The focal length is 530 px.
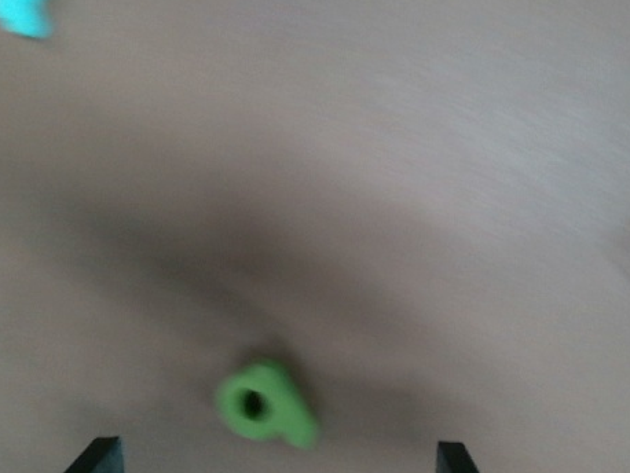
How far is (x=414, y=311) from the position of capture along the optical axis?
18.1 centimetres

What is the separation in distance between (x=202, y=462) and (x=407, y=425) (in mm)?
78

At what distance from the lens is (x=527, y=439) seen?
0.18 meters

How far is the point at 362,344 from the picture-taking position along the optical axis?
7.26 inches

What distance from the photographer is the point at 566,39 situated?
167 mm

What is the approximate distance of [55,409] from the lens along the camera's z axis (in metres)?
0.20

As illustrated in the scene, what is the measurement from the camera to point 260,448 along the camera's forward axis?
7.60 inches

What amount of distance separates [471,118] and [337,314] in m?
0.08

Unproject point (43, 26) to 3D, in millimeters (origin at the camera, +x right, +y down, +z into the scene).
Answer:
(-93, -71, 184)

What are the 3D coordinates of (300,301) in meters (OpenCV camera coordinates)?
(-0.005, 0.023, 0.185)

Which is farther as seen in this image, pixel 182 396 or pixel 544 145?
pixel 182 396

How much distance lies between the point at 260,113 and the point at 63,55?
71 millimetres

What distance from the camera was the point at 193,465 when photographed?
19.6 centimetres

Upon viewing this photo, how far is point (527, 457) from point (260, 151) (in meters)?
0.14

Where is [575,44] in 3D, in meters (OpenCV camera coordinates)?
(0.082, -0.060, 0.167)

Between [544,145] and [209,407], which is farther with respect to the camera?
[209,407]

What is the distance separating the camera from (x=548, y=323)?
17.7 cm

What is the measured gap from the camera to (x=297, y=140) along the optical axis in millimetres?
179

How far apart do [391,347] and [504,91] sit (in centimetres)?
9.2
